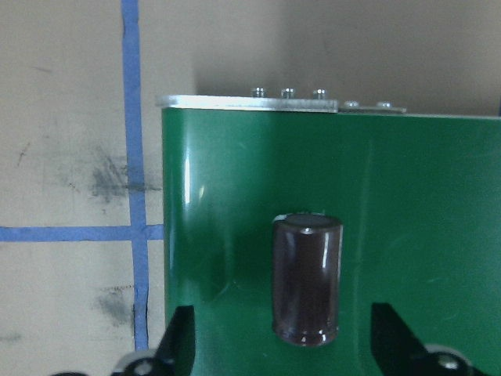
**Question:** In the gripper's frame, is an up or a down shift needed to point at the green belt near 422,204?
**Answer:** Move the gripper up.

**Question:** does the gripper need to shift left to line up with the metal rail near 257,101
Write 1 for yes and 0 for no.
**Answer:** 1

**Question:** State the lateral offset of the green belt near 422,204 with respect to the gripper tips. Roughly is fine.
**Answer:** 7 cm right, roughly.

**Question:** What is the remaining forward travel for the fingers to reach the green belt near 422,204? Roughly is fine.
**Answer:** 2 cm.

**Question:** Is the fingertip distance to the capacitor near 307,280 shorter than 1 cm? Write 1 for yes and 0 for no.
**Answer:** 0

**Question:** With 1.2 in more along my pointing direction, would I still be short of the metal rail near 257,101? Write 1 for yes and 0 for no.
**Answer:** 0

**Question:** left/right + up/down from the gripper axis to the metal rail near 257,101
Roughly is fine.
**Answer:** Move the gripper 1 cm left and 10 cm up.

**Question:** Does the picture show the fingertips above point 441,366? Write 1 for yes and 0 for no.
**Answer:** 1.

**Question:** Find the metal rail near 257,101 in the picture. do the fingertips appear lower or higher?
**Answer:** The fingertips are lower in the picture.

